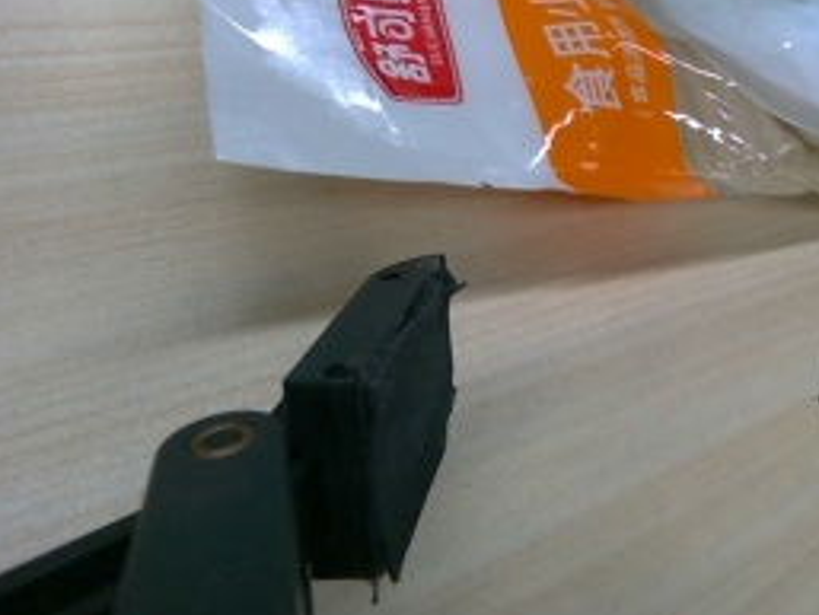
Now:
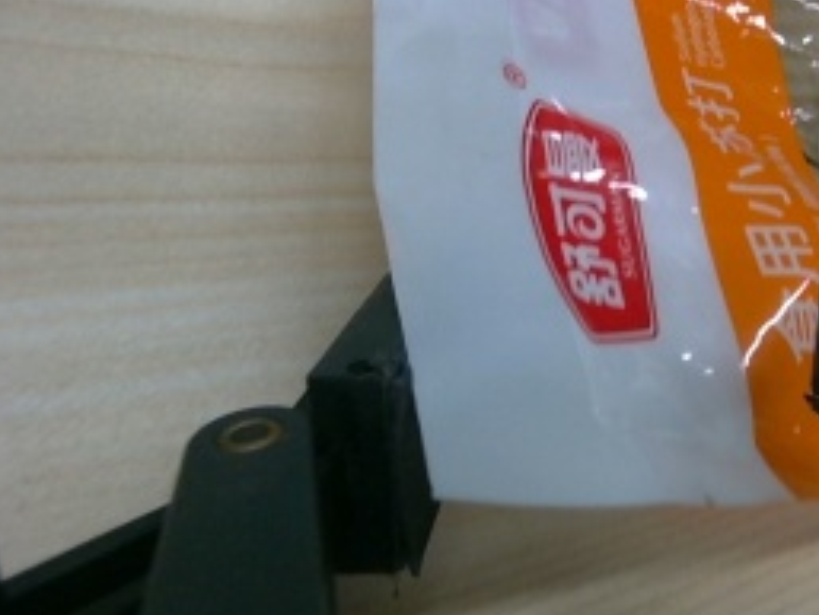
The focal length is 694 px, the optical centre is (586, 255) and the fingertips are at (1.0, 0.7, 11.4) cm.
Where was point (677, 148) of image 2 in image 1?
out of view
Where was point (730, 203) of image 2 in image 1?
[530, 11]
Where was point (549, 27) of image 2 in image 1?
out of view
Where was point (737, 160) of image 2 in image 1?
out of view
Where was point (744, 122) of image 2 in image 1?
out of view
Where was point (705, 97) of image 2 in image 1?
out of view
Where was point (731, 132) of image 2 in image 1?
out of view
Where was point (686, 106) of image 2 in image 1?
out of view
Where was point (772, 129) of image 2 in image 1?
out of view
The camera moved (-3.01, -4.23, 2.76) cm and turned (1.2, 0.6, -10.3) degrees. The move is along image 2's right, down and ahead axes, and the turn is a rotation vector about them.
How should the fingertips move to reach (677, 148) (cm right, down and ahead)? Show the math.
In image 1: out of view, so can't triangulate
Depth by eye ≈ 11.7 cm
Right of the camera = (x - centre x) * depth / focal length = (677 - 586) * 11.7 / 694 = 1.5 cm
Down from the camera = (y - centre y) * depth / focal length = (148 - 255) * 11.7 / 694 = -1.8 cm
Offset = (right, down, depth) - fingertips = (1.5, -1.8, 11.7) - (1.0, 0.7, 11.4) = (0.5, -2.5, 0.3) cm
Between the fingers? no
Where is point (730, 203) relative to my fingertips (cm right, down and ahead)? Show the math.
In image 1: (530, 11)
Lens distortion: small
Corrected for the turn = (530, 11) rotated by (-1.2, -0.6, 10.3) degrees = (566, 20)
Parallax in y = 20 - 203 = -183 px
Pixels from centre = 20 - 255 = -235 px
Depth = (focal length * move down - pixels from centre * move ahead) / parallax = (694 * (-4.23) - (-235) * 2.76) / (-183) = (-2935.62 - (-648.6)) / (-183) = -2287.02 / (-183) = 12.5 cm
Right of the camera = (x - centre x) * depth / focal length = (730 - 586) * 12.5 / 694 = 2.6 cm
Down from the camera = (y - centre y) * depth / focal length = (203 - 255) * 12.5 / 694 = -0.9 cm
Offset = (right, down, depth) - fingertips = (2.6, -0.9, 12.5) - (1.0, 0.7, 11.4) = (1.6, -1.6, 1.1) cm
Between the fingers? no
